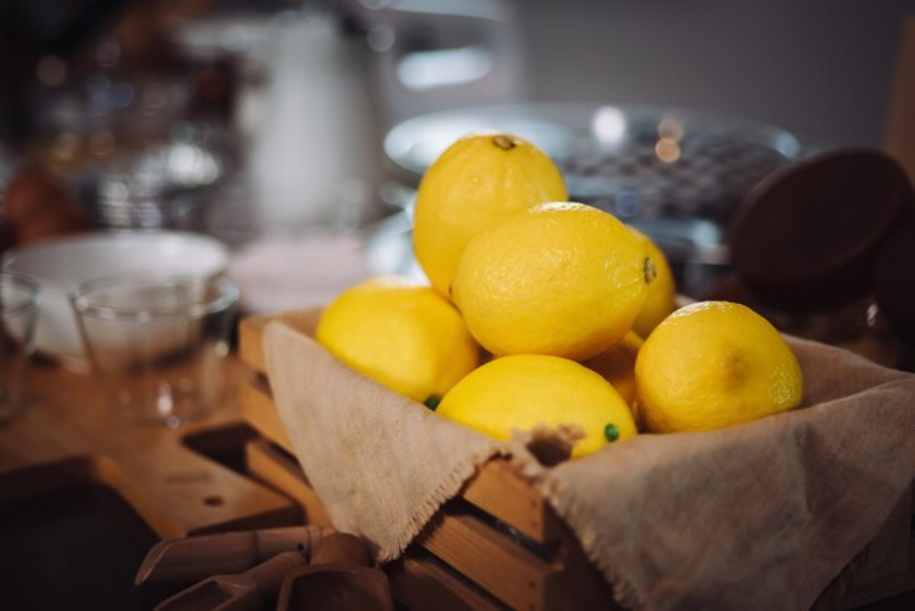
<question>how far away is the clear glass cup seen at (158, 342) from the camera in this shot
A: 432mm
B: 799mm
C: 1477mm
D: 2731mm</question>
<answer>B</answer>
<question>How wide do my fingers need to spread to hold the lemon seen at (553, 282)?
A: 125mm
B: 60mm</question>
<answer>B</answer>
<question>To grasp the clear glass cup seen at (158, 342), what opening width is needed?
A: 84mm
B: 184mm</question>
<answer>A</answer>
